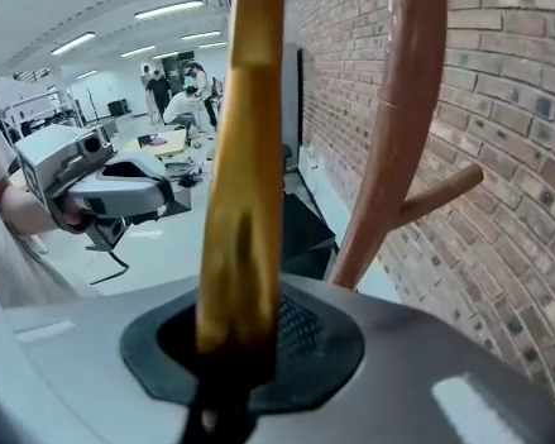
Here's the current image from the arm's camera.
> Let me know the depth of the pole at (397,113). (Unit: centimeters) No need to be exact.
9
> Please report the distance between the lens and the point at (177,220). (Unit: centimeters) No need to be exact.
193
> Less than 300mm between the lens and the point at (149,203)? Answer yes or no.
Yes
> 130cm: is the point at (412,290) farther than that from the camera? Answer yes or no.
No
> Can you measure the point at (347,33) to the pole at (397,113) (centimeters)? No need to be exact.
121
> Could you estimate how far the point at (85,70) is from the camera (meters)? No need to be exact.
2.81
